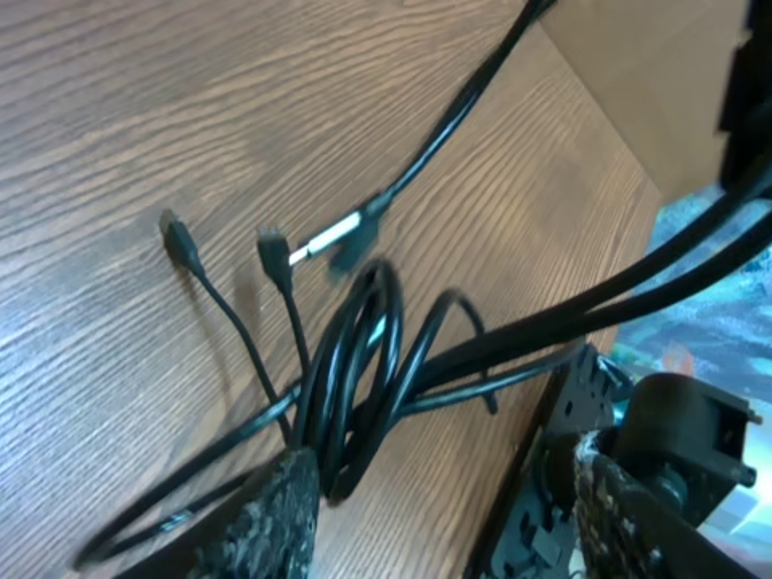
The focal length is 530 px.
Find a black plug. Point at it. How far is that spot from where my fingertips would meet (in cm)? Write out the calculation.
Where the fingertips would meet: pixel (451, 475), depth ≈ 9.5 cm
Black plug: pixel (182, 248), depth ≈ 31.2 cm
Forward = object depth − fingertip depth = 31.2 − 9.5 = 21.7 cm
Right of the fingertips ≈ -16.3 cm
Down from the fingertips ≈ -5.9 cm
Straight-line distance = √(forward² + right² + down²) = √(21.7² + (-16.3)² + (-5.9)²) = 27.8 cm
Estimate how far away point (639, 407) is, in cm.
33.8
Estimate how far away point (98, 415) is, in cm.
26.1
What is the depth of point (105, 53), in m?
0.33
